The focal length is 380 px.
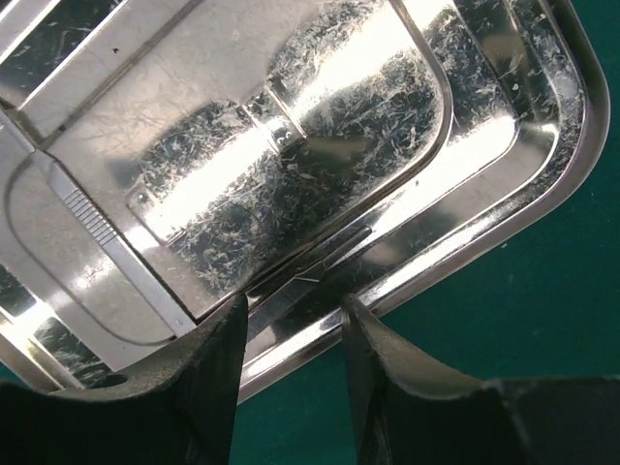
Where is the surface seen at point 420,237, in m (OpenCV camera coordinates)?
(0.039, 0.001, 0.142)

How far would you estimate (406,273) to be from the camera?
146 millimetres

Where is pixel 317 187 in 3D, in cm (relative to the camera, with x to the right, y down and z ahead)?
(0.0, -1.8, 14.1)

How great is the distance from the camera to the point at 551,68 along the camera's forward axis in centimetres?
12.4

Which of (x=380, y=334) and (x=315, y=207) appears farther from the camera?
(x=315, y=207)

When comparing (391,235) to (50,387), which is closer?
(391,235)

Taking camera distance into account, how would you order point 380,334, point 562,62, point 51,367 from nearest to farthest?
point 380,334, point 562,62, point 51,367

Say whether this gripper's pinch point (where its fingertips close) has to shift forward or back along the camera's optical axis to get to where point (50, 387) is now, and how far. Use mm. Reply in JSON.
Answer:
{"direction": "forward", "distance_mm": 24}

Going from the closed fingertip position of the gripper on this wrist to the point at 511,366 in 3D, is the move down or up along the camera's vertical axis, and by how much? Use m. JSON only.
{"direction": "down", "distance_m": 0.031}

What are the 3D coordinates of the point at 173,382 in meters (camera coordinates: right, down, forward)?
(-0.026, 0.027, 0.069)

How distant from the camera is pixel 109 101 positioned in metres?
0.14

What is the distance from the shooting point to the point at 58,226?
0.15m

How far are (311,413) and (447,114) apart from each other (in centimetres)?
13.6

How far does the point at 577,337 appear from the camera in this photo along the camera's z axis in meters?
0.15

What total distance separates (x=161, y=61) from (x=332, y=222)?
0.08 metres

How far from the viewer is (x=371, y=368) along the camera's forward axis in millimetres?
80

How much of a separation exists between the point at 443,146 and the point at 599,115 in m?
0.05

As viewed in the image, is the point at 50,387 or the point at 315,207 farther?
the point at 50,387

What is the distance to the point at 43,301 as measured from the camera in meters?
0.16

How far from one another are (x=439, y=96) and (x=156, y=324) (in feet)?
0.47

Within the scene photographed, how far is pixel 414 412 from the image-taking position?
0.05 meters

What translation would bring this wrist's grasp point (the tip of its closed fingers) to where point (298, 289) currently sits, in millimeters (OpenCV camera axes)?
(1, -3, 4)

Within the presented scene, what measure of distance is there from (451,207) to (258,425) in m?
0.13

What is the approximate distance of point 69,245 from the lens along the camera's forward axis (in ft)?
0.50

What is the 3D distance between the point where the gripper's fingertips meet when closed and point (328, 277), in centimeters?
1.5

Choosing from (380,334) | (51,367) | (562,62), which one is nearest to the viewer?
(380,334)

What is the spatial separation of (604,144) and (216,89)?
0.14 metres
